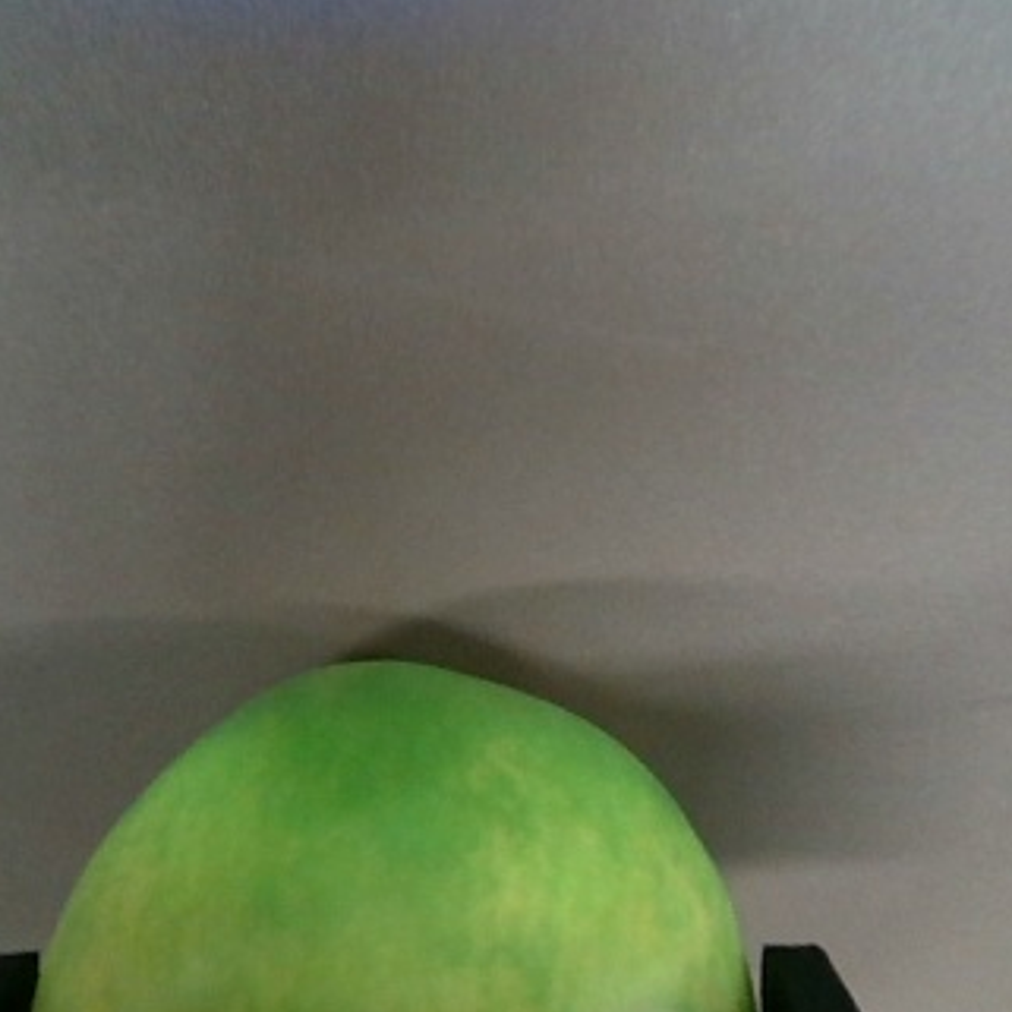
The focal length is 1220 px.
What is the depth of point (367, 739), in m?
0.13
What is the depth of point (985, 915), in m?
0.18
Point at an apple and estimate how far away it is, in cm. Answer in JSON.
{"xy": [395, 1004], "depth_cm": 11.1}
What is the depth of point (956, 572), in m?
0.16
